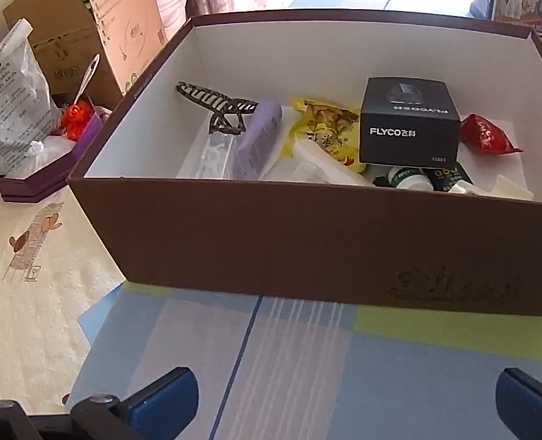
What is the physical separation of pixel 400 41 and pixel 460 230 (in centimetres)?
24.5

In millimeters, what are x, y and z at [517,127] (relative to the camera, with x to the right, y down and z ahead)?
(244, -99, 407)

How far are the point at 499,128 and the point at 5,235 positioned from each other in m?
0.936

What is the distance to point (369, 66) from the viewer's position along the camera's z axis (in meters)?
0.432

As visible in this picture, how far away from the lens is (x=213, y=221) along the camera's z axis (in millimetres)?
277

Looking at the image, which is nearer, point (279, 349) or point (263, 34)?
point (279, 349)

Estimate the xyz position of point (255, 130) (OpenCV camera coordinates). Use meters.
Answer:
(-0.016, -0.082, 0.417)

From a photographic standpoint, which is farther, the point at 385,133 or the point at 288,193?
the point at 385,133

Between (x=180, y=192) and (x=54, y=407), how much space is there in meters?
0.526

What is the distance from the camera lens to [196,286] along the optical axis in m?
0.342

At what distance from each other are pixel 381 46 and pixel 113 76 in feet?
2.777

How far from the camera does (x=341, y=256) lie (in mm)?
279

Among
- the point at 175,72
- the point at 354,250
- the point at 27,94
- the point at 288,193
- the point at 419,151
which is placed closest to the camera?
the point at 288,193

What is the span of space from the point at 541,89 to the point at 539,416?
1.099ft

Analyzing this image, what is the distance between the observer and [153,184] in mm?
263

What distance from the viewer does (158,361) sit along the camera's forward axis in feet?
1.036

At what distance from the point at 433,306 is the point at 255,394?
13.8cm

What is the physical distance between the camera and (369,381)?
281 millimetres

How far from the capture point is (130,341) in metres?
0.331

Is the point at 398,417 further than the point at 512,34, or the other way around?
the point at 512,34

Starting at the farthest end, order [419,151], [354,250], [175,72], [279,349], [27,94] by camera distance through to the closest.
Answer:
[27,94], [175,72], [419,151], [279,349], [354,250]

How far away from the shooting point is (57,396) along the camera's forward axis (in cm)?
60.9

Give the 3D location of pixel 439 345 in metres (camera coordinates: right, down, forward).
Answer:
(0.114, 0.086, 0.288)
